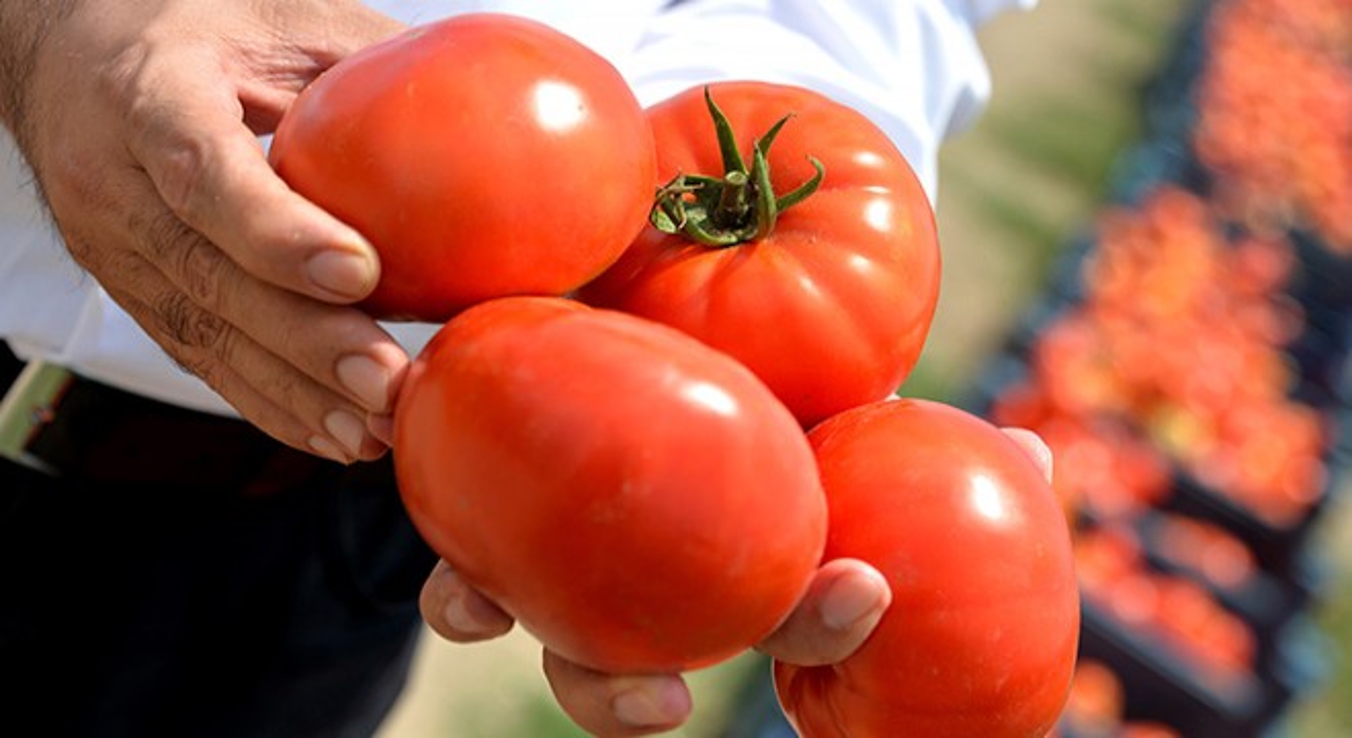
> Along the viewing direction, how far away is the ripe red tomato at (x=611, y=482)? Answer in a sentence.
Its depth is about 18.7 in.
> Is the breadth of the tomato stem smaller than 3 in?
yes
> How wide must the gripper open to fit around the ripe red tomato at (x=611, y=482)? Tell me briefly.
Close to 2.9 in.
